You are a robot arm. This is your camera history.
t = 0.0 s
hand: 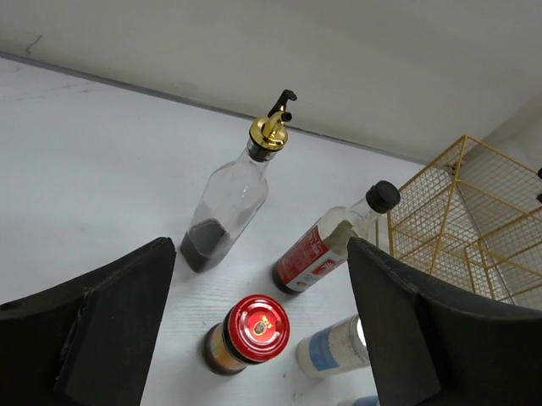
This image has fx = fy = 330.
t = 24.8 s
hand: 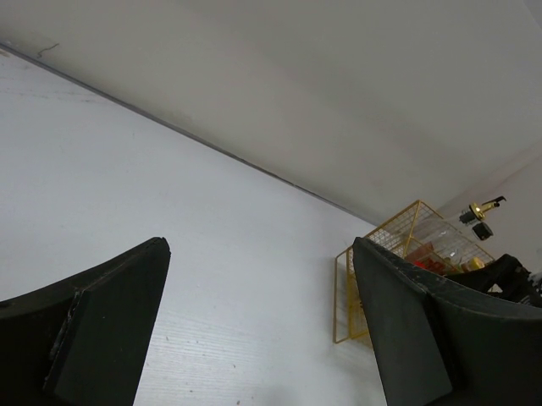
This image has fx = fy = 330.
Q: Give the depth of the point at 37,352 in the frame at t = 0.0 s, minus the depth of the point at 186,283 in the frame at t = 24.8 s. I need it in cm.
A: -44.4 cm.
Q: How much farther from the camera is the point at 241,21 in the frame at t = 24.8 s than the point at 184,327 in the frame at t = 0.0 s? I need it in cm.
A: 12.8 cm.
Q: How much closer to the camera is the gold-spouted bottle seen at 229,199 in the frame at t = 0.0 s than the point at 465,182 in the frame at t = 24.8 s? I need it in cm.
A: 57.4 cm.
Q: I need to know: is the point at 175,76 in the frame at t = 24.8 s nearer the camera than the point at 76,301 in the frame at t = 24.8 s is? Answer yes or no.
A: No.
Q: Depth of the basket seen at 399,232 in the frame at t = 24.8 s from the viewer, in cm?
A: 69.1 cm.
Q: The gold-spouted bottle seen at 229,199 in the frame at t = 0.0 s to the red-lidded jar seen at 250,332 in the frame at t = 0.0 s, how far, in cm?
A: 13.6 cm.
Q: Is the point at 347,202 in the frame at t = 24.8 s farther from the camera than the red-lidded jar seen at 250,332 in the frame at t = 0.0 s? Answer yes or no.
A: Yes.
